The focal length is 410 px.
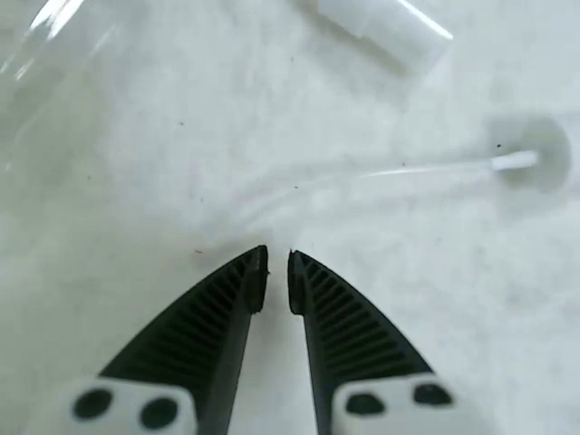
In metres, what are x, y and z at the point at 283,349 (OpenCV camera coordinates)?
(-0.006, 0.046, 0.143)

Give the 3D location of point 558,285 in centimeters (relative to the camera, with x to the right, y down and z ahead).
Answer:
(8.8, 2.3, 14.0)

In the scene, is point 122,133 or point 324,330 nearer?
point 324,330

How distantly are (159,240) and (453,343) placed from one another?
10.9cm

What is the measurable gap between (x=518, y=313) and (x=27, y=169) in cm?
18.6

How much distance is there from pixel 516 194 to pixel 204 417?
0.124 metres

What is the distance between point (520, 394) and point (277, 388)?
0.082 metres

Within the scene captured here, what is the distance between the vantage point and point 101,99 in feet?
0.511

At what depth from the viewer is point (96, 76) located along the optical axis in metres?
0.157

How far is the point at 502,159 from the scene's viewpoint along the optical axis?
5.62 inches

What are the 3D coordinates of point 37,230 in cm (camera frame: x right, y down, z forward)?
(-9.8, 0.5, 15.3)

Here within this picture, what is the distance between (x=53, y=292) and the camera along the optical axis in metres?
0.150

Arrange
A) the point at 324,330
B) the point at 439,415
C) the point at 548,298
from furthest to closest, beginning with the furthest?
1. the point at 548,298
2. the point at 324,330
3. the point at 439,415

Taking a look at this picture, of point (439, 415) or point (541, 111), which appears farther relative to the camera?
point (541, 111)

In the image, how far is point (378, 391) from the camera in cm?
7.6

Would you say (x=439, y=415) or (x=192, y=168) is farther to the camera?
(x=192, y=168)

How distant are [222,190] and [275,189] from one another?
1.9cm

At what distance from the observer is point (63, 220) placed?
153 millimetres

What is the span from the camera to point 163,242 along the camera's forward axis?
0.482 feet

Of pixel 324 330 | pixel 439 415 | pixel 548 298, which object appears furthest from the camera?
pixel 548 298

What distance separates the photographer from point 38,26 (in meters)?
0.162

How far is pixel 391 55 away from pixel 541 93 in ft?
0.179

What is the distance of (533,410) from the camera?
13.7 cm
